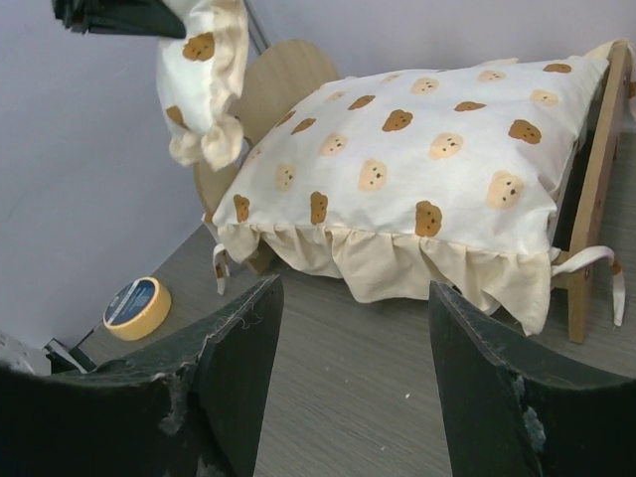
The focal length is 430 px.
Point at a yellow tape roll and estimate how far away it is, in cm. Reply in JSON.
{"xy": [138, 308], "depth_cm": 70.2}
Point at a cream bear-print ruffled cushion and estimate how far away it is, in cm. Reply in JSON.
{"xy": [396, 184], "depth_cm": 45.5}
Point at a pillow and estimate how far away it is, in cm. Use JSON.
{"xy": [203, 60], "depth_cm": 39.2}
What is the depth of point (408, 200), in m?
0.447
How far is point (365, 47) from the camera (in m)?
0.855
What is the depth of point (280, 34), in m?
0.954
